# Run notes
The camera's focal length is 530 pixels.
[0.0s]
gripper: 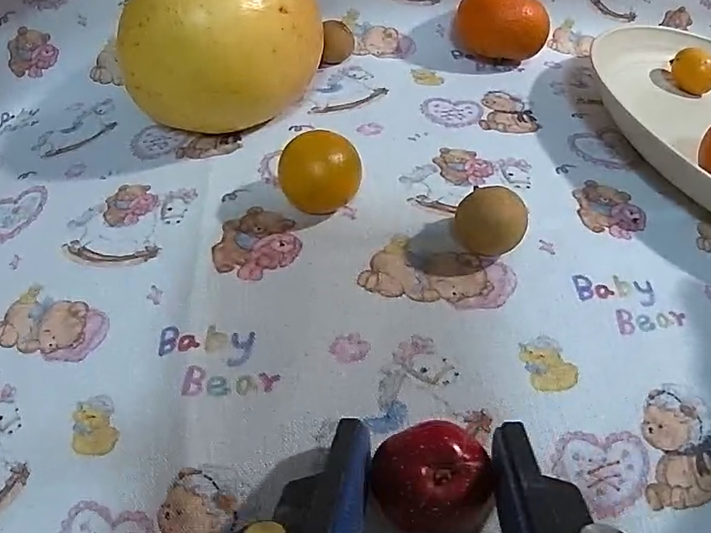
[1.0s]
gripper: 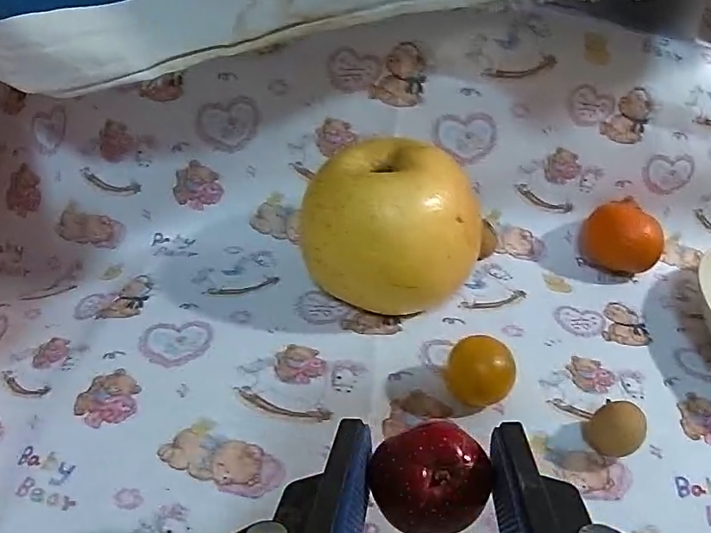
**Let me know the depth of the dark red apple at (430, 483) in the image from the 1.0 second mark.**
~10.8 cm

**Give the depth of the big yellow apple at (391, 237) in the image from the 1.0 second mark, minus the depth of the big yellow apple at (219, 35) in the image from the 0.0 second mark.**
5.5 cm

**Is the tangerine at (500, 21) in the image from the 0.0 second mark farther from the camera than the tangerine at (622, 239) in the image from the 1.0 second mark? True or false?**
false

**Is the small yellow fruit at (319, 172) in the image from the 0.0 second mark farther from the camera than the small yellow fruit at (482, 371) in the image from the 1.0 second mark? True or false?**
false

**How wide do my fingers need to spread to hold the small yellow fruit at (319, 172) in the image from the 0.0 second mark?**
~2.8 cm

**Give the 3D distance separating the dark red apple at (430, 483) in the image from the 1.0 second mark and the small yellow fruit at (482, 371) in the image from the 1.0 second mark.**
~9.7 cm

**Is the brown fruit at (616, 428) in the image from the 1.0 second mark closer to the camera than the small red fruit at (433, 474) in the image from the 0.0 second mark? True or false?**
false

